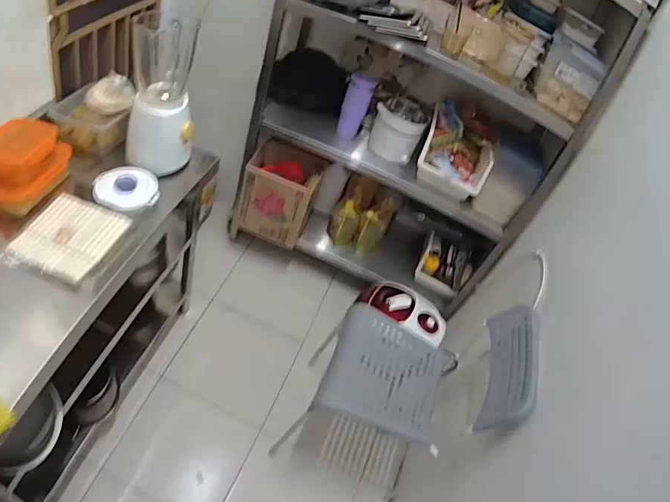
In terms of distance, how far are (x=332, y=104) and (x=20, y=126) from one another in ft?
5.57

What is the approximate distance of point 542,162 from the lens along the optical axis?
1.46m

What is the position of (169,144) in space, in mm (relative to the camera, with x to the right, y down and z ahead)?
(-383, -265, 1032)

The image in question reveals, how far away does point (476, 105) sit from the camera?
1.53 meters

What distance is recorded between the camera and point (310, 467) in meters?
1.44

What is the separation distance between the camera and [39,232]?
82.6cm

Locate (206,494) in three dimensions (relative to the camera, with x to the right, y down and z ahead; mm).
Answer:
(-382, 768, 1257)

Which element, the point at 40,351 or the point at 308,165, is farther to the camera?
the point at 308,165

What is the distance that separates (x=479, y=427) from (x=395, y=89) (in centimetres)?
124.3

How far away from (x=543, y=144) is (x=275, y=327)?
1.25m

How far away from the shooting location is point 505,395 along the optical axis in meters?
1.03

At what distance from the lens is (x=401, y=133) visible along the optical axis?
1.54m

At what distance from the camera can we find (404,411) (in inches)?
47.52

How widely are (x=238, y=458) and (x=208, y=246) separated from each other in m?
0.91

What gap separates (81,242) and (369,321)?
34.04 inches

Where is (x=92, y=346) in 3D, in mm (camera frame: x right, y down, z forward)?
(-593, 227, 997)

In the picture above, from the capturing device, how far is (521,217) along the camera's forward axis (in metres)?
1.52

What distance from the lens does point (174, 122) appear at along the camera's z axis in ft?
3.34

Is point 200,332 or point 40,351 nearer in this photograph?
point 40,351

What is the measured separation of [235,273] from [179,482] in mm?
885
